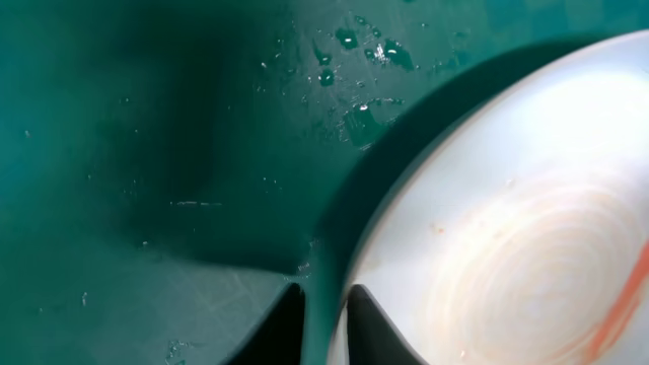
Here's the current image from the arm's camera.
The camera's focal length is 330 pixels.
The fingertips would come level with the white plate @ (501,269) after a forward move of 0.026 m.
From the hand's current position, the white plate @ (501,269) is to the right.
